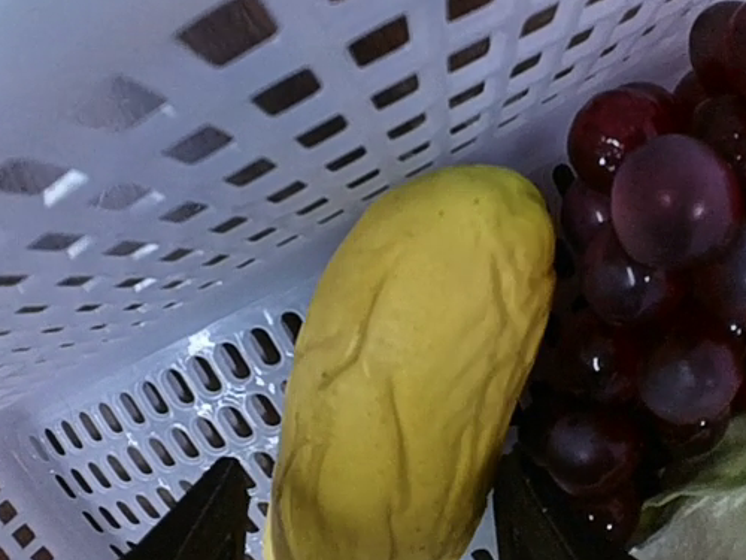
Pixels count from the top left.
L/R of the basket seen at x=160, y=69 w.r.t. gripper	left
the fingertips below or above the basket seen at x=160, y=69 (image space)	below
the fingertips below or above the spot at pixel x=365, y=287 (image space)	below
